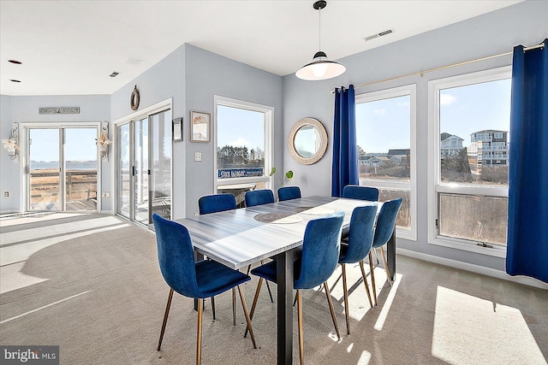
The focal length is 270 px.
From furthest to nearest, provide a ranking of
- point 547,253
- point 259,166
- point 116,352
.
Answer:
1. point 259,166
2. point 547,253
3. point 116,352

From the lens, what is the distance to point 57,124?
6535mm

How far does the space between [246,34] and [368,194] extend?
8.30 ft

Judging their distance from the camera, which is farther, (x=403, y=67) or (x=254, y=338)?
(x=403, y=67)

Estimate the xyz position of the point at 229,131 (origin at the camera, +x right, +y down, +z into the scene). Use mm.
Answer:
(-729, -850, 4457)

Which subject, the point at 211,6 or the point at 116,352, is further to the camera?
the point at 211,6

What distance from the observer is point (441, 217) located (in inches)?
129

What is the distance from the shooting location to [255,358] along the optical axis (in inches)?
65.4

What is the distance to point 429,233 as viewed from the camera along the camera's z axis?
3332 millimetres

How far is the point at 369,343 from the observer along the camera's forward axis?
5.88ft

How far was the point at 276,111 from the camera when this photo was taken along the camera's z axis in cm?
495

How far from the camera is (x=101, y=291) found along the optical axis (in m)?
2.56

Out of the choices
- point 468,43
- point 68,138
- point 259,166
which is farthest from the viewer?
point 68,138

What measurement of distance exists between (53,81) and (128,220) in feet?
10.3

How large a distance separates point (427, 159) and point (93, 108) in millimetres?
7142

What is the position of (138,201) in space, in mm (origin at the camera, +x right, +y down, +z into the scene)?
(-2670, 371, 5301)

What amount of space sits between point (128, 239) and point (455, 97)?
194 inches

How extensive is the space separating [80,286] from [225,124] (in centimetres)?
286

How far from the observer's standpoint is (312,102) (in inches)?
180

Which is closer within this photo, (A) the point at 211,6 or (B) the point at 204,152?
(A) the point at 211,6

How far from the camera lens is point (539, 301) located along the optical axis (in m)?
2.33

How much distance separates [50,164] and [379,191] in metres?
7.55

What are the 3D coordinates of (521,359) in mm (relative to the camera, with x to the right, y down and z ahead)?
(1508, 1082, 1645)
